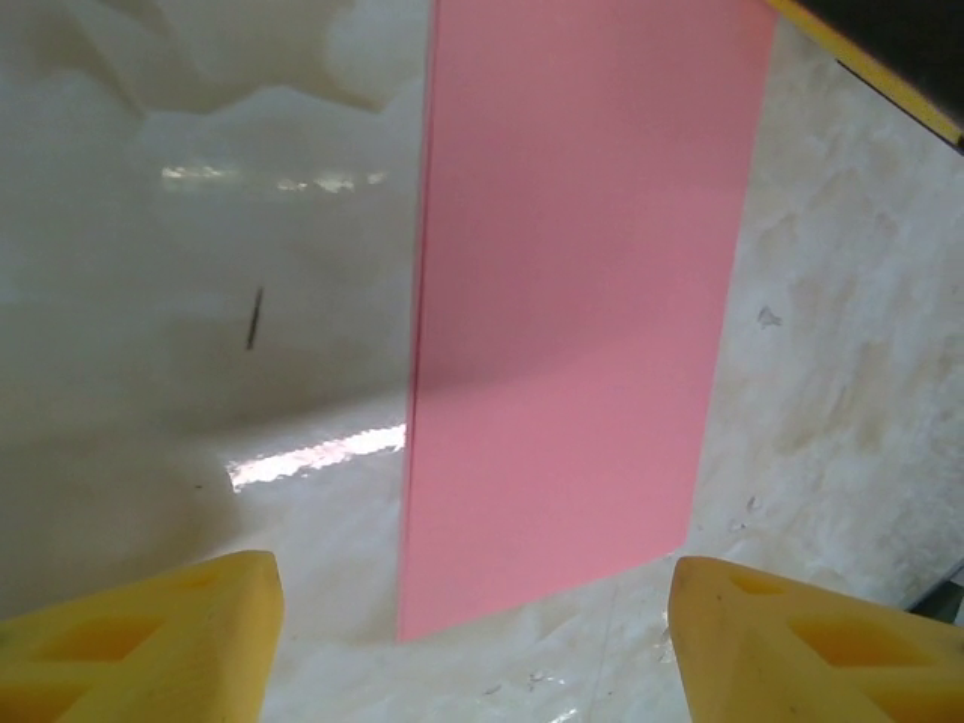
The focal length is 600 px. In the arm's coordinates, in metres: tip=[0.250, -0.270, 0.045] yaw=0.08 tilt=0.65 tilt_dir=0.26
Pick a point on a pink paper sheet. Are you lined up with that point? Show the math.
Pink paper sheet: pixel (594, 121)
Spot straight below the gripper: (380, 493)
Gap right in the image: about 0.051 m
Gap up in the image: about 0.070 m
Image right, in the arm's axes = (cos(yaw), sin(yaw)) = (cos(0.08), sin(0.08)) = (0.997, 0.080)
Image up, in the arm's axes = (-sin(yaw), cos(yaw)) = (-0.080, 0.997)
Move = gap right * image right + gap up * image up = 0.051 * (0.997, 0.080) + 0.070 * (-0.080, 0.997) = (0.045, 0.074) m
Target = tip + move = (0.250, -0.270) + (0.045, 0.074) = (0.295, -0.196) m
Length of the move = sqrt(0.045^2 + 0.074^2) = 0.087 m
Lined up (within 0.02 m)? 0.087 >= 0.02, so no
